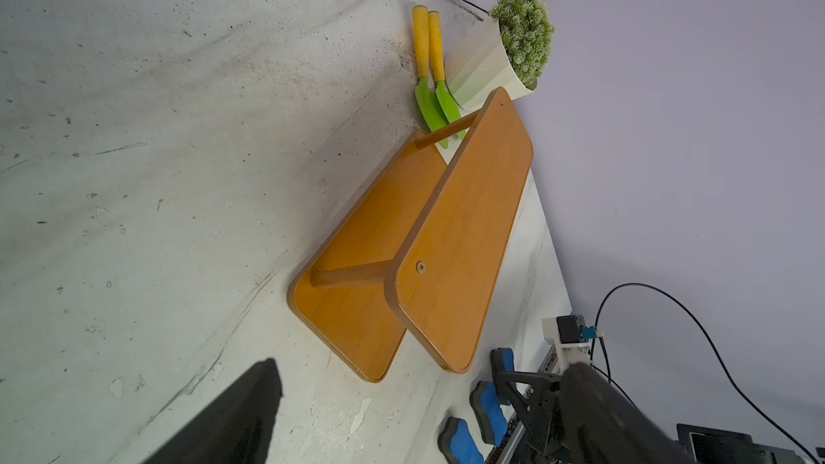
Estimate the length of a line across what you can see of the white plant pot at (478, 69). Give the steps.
Real span ≈ 11.4 cm
Opposite edges: (450, 91), (507, 56)
Span in the image = √((507 - 450)² + (91 - 56)²) = 67 px
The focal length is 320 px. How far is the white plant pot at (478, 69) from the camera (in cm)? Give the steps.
Depth = focal length · real span / span in the image = 320 · 11.4 / 67 = 54.4 cm
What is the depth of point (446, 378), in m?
0.417
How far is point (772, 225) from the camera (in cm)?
54.9
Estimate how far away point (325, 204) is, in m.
0.342
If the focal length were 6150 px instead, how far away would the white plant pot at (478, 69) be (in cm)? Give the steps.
Depth = focal length · real span / span in the image = 6150 · 11.4 / 67 = 1046.4 cm
